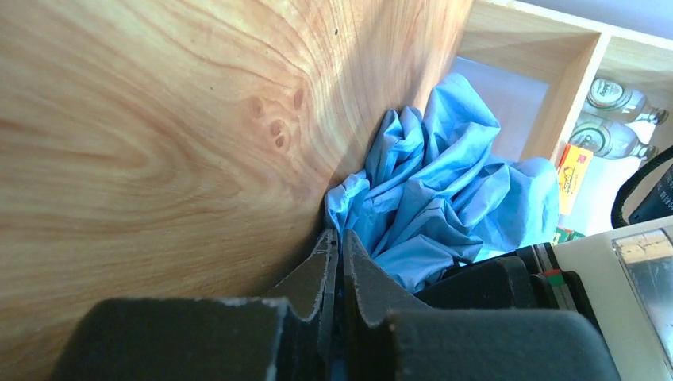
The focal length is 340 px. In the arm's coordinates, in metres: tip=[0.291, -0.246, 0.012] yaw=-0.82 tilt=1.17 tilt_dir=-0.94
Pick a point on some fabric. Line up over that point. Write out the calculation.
Fabric: at (440, 204)
Spot straight below the gripper: (339, 233)
Offset right in the image ≈ 0.034 m
Offset up in the image ≈ -0.002 m
Image right, in the arm's axes = (cos(yaw), sin(yaw)) = (cos(-0.82), sin(-0.82)) = (0.682, -0.731)
Image up, in the arm's axes = (-sin(yaw), cos(yaw)) = (0.731, 0.682)
Move = offset right × image right + offset up × image up = 0.034 × (0.682, -0.731) + (-0.002) × (0.731, 0.682) = (0.022, -0.026) m
Goal = tip + move = (0.291, -0.246) + (0.022, -0.026) = (0.313, -0.272) m
Distance to move = √(0.022² + (-0.026)²) = 0.034 m
Already lined up (within 0.02 m)? 0.034 ≥ 0.02, so no
